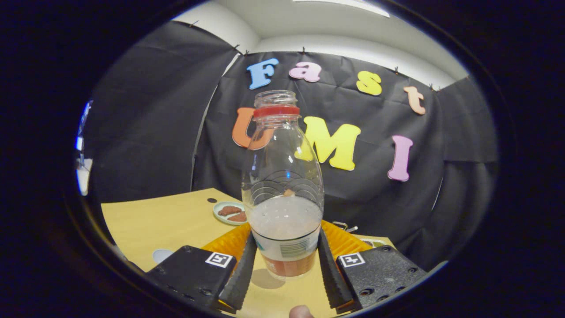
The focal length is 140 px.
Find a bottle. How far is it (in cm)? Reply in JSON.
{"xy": [281, 173], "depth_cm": 9.2}
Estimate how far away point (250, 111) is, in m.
0.97
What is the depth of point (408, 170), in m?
0.64
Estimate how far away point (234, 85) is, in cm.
106.3
